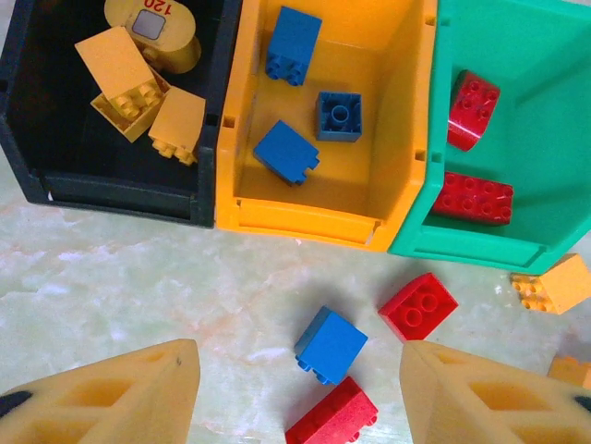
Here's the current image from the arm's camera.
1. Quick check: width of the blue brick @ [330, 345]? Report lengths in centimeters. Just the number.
4.0
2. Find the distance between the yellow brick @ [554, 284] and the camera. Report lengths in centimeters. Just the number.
26.7
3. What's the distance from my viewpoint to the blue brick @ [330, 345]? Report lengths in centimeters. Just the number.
24.3
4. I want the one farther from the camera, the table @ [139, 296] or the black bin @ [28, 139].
table
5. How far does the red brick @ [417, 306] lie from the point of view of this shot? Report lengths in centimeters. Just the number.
26.5
